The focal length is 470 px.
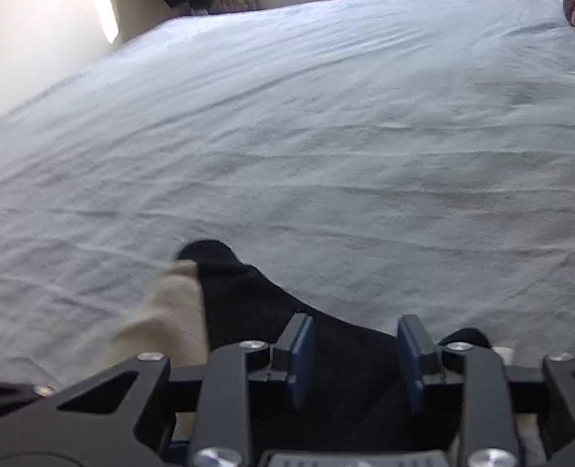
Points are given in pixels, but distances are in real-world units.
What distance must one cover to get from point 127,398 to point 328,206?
28.6cm

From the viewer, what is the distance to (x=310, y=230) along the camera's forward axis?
333 mm

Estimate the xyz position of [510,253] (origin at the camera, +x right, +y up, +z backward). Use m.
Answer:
(0.132, -0.013, -0.255)

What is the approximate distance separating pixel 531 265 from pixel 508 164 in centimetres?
12.2

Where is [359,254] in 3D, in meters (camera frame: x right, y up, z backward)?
(0.046, -0.013, -0.296)

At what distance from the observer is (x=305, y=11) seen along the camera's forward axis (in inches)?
51.33

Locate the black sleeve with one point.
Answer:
(250, 299)

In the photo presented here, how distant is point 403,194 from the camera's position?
339 millimetres

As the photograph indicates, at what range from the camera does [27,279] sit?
1.248 feet

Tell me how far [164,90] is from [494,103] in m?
0.614

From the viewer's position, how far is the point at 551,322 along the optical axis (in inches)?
8.09

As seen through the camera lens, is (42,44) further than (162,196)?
Yes

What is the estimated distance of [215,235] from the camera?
361 mm

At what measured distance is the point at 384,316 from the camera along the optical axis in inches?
9.68

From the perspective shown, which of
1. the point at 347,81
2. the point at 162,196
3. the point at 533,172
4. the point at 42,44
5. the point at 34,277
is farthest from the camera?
the point at 42,44

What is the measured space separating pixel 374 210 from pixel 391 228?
0.090 feet

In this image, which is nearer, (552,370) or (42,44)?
(552,370)

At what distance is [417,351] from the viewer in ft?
0.345
